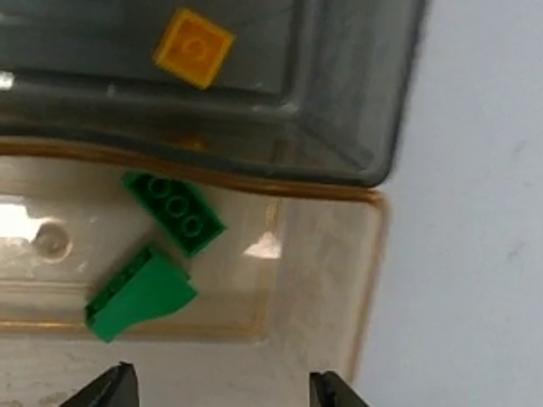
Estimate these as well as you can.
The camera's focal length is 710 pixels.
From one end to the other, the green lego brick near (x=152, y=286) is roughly 1.3 inches.
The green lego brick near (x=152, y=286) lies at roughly 8.5 inches from the camera.
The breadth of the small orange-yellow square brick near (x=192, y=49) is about 0.7 inches.
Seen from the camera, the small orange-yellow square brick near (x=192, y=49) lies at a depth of 7.8 inches.
